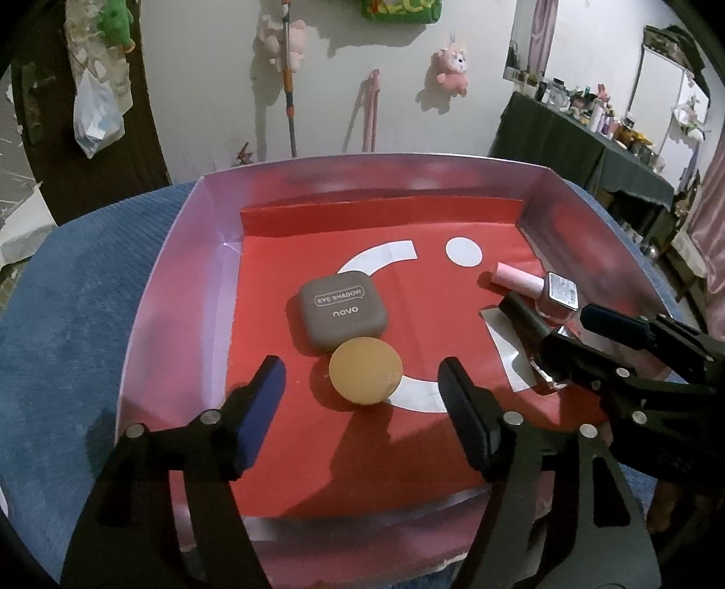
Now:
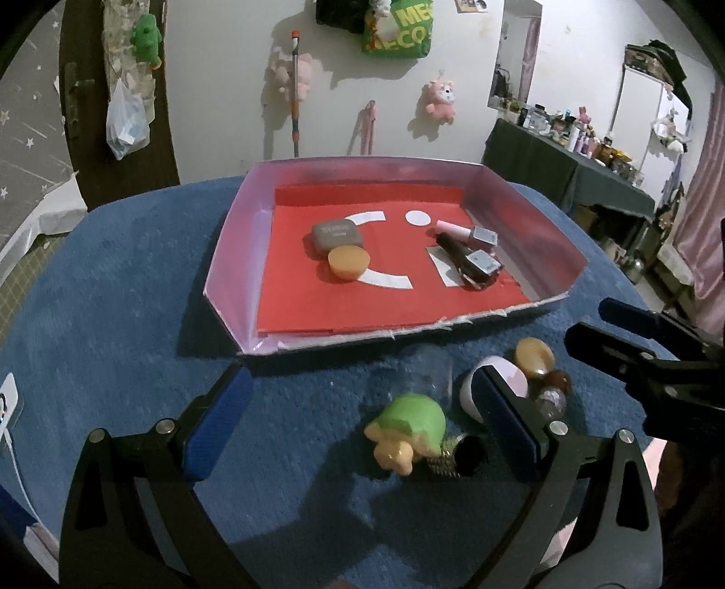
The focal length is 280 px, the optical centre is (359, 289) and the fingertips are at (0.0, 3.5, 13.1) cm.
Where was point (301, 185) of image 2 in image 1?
[282, 204]
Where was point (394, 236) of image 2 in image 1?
[433, 288]
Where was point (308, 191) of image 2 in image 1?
[294, 213]
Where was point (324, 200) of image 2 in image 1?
[320, 224]
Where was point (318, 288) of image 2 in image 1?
[317, 421]
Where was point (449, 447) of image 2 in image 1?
out of view
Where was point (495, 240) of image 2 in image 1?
[575, 297]
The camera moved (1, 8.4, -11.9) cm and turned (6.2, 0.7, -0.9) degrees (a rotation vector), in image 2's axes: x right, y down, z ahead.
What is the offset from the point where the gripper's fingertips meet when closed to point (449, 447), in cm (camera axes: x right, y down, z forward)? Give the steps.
Match in image 1: out of view, so can't triangulate
Estimated depth ~ 12.8 cm
Right of the camera ~ 4.9 cm
Down from the camera ~ 8.6 cm
Offset = (right, down, depth) - fingertips = (4.9, 8.6, 12.8) - (0.0, 3.5, 13.1) = (4.9, 5.1, -0.3) cm
Between the fingers? no
